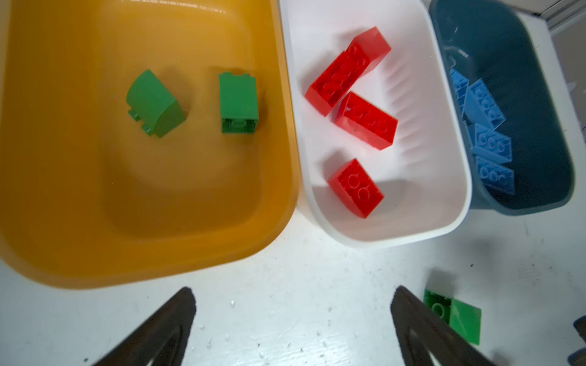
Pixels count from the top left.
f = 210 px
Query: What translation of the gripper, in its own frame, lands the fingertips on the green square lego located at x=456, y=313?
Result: Right by 161 millimetres, then down by 111 millimetres, then forward by 60 millimetres
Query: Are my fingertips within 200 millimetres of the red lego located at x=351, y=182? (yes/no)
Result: Yes
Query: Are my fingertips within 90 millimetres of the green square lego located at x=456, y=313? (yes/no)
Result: No
